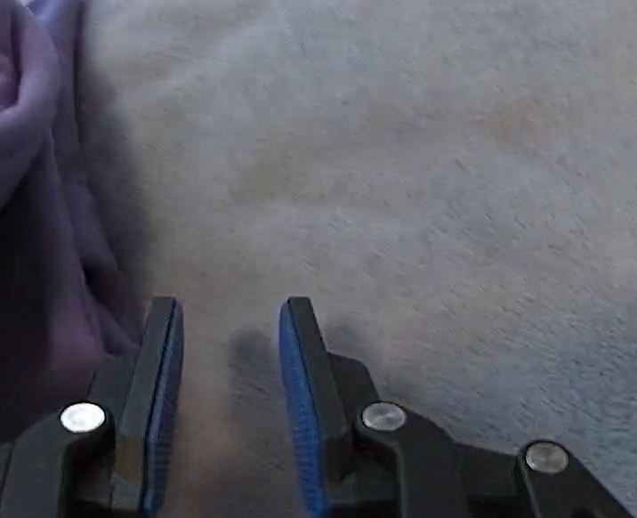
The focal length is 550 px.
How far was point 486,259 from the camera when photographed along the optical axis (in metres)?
0.145

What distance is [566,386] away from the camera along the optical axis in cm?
12.5

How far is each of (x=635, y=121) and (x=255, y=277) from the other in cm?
12.6

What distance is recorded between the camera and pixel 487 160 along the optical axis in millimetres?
155

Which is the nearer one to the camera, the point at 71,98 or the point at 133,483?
the point at 133,483

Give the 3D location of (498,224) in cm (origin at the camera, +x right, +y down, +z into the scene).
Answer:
(5.1, -0.8, 14.8)

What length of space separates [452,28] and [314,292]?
10.3 centimetres

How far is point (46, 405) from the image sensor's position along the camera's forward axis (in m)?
0.132

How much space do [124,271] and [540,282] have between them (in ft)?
0.436

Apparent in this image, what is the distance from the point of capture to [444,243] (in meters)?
0.151

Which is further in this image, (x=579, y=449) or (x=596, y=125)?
(x=596, y=125)

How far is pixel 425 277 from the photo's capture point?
0.150 meters

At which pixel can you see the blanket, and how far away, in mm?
(495, 49), 167 mm

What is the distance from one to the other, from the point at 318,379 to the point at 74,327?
84 mm

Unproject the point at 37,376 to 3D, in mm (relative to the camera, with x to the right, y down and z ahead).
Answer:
(-75, 35, 134)

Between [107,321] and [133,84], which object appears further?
[133,84]

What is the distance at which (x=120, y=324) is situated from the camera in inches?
6.44

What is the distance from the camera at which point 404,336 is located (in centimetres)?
14.6
